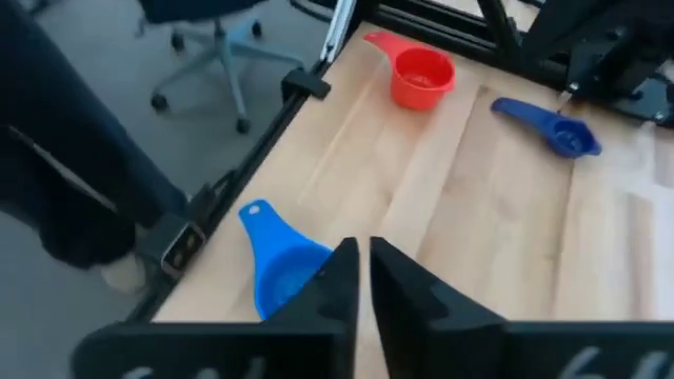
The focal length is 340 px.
Which one is deeper in the image, point (41, 359) or point (268, 291)?
Point (41, 359)
Say which is nearer to the lens: point (284, 51) or point (653, 287).
Point (653, 287)
From the camera's viewpoint, is point (600, 65) closer in than point (557, 299)? True or false?
False
Give the 3D distance separating point (284, 51) and point (268, 291). Answer in cm.
157.8 cm
Tell me the distance between the camera and point (58, 301). Answer in cm.
107.8 cm
